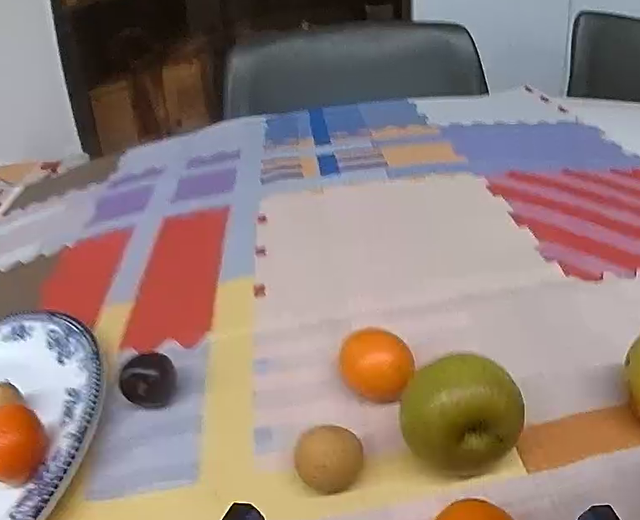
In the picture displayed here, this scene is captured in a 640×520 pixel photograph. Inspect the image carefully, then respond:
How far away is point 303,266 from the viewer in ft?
1.12

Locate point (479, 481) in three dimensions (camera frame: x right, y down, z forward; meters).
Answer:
(0.064, 0.090, 0.189)

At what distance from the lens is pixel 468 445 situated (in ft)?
0.58

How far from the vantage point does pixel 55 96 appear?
4.785 feet

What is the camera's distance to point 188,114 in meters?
1.35

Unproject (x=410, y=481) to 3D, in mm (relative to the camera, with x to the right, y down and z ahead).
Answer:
(36, 90, 194)

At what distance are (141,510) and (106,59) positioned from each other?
1.35 metres

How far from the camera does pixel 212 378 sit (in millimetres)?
263

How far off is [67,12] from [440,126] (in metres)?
1.05

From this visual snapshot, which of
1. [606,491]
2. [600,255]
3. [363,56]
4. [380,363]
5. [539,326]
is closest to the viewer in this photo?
[606,491]

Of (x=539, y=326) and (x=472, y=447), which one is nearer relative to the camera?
(x=472, y=447)

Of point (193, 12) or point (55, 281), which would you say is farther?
point (193, 12)

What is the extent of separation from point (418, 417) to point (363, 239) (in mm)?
197

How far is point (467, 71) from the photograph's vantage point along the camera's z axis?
0.71m

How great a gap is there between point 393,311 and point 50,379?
0.21m

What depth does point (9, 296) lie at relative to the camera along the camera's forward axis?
0.39 m

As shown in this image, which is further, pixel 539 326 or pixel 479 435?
pixel 539 326

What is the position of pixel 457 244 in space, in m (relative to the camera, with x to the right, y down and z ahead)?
(0.093, -0.012, 0.345)

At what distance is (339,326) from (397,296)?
43 millimetres

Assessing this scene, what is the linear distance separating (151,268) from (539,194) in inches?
12.32

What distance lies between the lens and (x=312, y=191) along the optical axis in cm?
44.5

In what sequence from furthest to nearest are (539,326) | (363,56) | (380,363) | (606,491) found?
1. (363,56)
2. (539,326)
3. (380,363)
4. (606,491)

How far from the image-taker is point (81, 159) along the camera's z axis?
3.958ft
